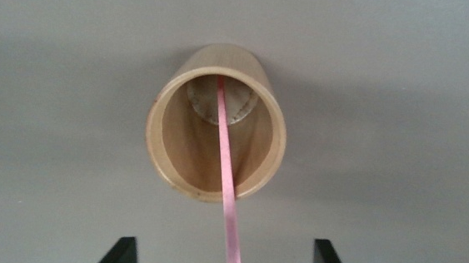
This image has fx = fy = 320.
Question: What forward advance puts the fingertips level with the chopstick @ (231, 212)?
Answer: 0.9 inches

